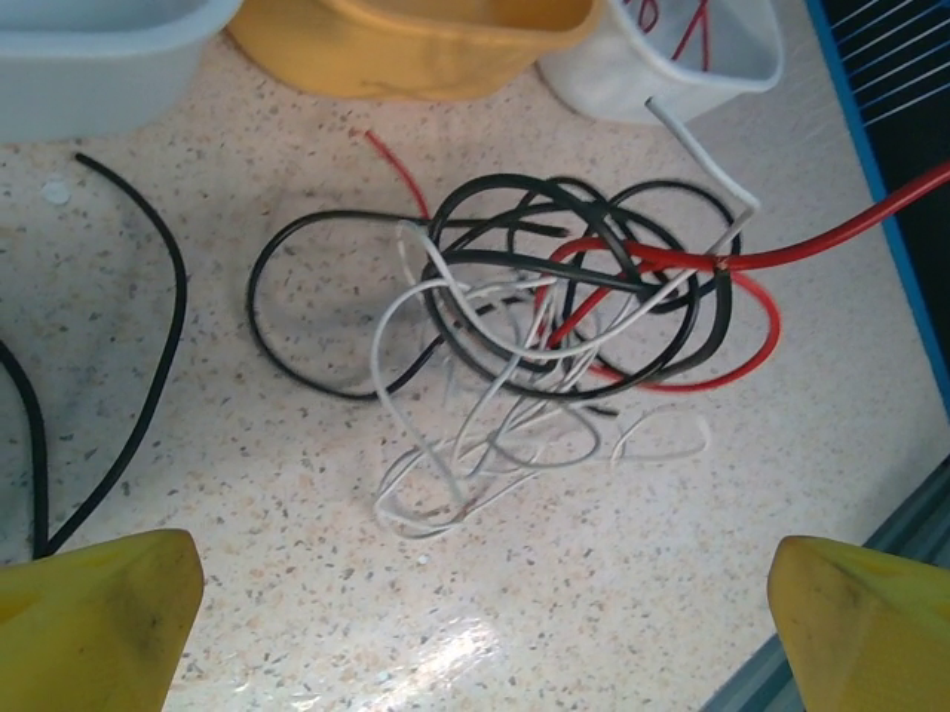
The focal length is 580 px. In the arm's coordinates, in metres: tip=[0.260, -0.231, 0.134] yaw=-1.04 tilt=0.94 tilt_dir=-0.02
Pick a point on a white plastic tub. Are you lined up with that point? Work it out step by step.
White plastic tub: at (91, 67)
Where the gripper would land, going straight down: (271, 545)
Offset right in the image ~ -0.070 m
Offset up in the image ~ 0.110 m
Image right, in the arm's axes = (cos(yaw), sin(yaw)) = (cos(-1.04), sin(-1.04)) = (0.506, -0.862)
Image up, in the arm's axes = (-sin(yaw), cos(yaw)) = (0.862, 0.506)
Move = offset right * image right + offset up * image up = -0.070 * (0.506, -0.862) + 0.110 * (0.862, 0.506) = (0.059, 0.116) m
Target = tip + move = (0.260, -0.231) + (0.059, 0.116) = (0.319, -0.115) m
Distance to move = sqrt(0.059**2 + 0.116**2) = 0.130 m
Lined up (within 0.02 m)? 0.130 >= 0.02, so no
